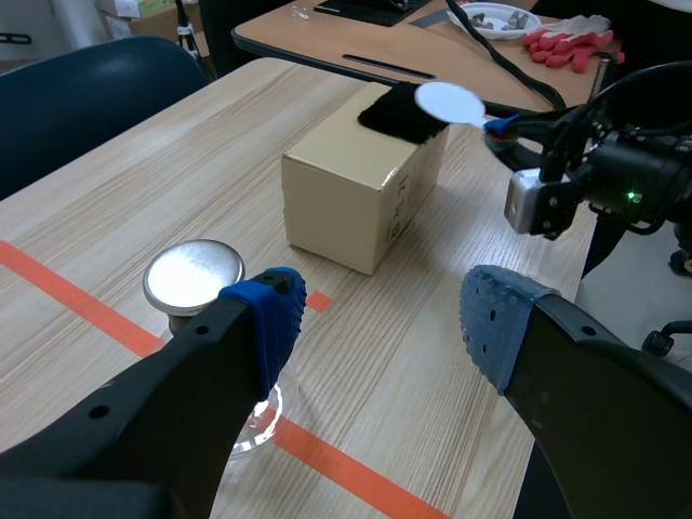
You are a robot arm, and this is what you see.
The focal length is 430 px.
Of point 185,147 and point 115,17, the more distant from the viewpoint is point 115,17.
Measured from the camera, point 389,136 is 15 in away.
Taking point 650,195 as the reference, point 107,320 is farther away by 3 in.
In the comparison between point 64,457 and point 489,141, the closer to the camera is point 64,457.
